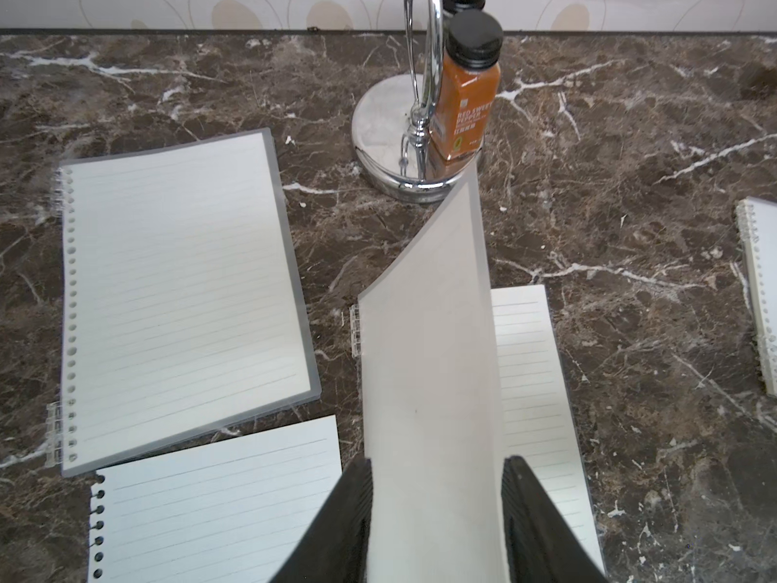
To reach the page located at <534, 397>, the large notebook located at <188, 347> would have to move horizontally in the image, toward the right.
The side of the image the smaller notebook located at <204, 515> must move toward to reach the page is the right.
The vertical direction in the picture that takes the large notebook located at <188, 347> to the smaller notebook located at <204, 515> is down.
